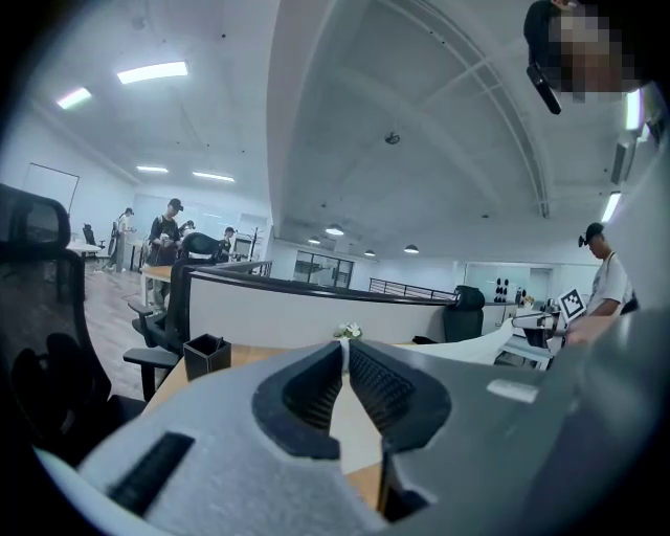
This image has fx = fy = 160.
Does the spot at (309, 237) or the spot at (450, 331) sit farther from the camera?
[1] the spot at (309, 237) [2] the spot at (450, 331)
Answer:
1
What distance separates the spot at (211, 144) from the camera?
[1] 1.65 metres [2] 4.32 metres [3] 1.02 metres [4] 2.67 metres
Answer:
4
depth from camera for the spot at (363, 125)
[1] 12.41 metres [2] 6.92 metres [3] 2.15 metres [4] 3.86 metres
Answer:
3
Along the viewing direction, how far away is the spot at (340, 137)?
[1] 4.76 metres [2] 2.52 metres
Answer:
2
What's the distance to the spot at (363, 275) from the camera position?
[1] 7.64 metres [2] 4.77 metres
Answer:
1
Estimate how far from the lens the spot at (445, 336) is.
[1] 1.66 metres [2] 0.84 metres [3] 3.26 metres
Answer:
2
